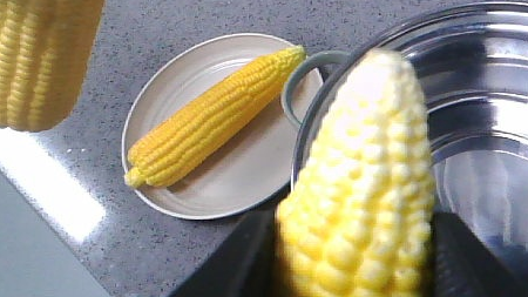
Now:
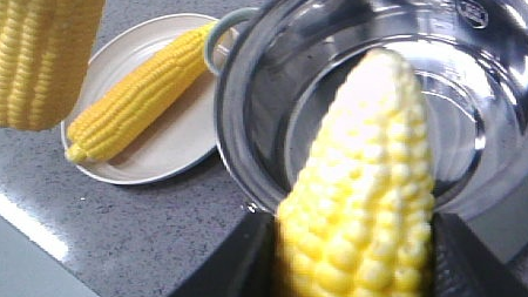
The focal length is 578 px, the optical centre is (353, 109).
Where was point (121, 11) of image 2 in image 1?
[190, 19]
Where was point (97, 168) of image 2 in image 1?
[156, 194]
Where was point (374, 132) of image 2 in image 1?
moved
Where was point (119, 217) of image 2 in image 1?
[173, 250]
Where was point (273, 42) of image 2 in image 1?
hidden
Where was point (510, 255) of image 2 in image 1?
out of view
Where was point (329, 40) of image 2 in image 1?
hidden
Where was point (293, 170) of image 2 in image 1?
hidden
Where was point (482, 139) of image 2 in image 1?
out of view
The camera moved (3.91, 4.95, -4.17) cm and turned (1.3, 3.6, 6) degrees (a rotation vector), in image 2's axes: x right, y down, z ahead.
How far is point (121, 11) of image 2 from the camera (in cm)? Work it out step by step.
Same point in image 1: (190, 19)
Lens distortion: small
Corrected for the turn = (190, 19) rotated by (-1.3, -3.6, -6) degrees = (143, 50)
Parallax in y = 50 - 11 = 39 px
Pixels from centre = 50 - 109 = -59 px
Depth = (focal length · move down - pixels from centre · move ahead) / parallax = (578 · 4.95 - (-59) · (-4.17)) / 39 = (2861.1 - 246.03) / 39 = 2615.07 / 39 = 67.1 cm
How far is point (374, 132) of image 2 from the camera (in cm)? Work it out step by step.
Same point in image 1: it moved, so can't triangulate
Depth by eye ≈ 11.0 cm
